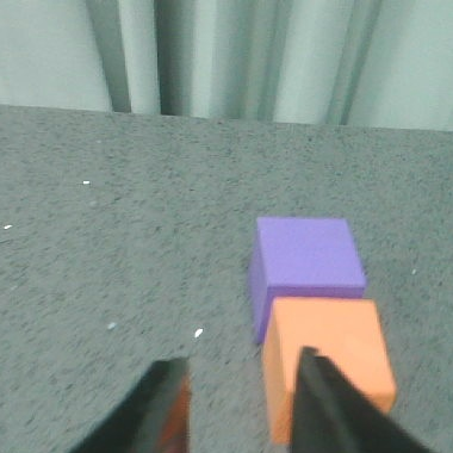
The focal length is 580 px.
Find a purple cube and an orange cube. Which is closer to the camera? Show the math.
Purple cube: pixel (303, 256), depth: about 36.2 cm
Orange cube: pixel (340, 327), depth: about 32.5 cm
Comparison: 32.5 < 36.2
Closer to the camera: orange cube
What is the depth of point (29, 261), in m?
0.418
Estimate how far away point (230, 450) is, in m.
0.332
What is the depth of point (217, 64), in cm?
54.2
